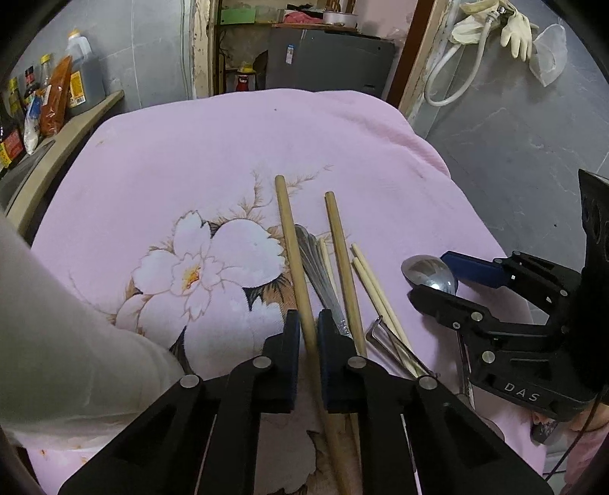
The distance separating the thick wooden chopstick at (x=295, y=251) and the spot at (x=357, y=395) is roughly 97 millimetres.
The distance separating the spot at (x=334, y=149) and the spot at (x=210, y=250) is roughly 160 millimetres.
The distance separating the spot at (x=298, y=292) and the spot at (x=445, y=272) is roughly 107 millimetres.
The distance separating the spot at (x=219, y=378) and the spot at (x=339, y=299) is roughly 85 millimetres.
From the camera's viewpoint, the closer of the spot at (x=357, y=395) and the spot at (x=445, y=272) is the spot at (x=357, y=395).
Of the spot at (x=219, y=378) and the thick wooden chopstick at (x=295, y=251), the one nearer the lens is the spot at (x=219, y=378).
The photo places the spot at (x=298, y=292) at a depth of 133 millimetres.
The distance from the camera to the spot at (x=334, y=149) is 220 millimetres.
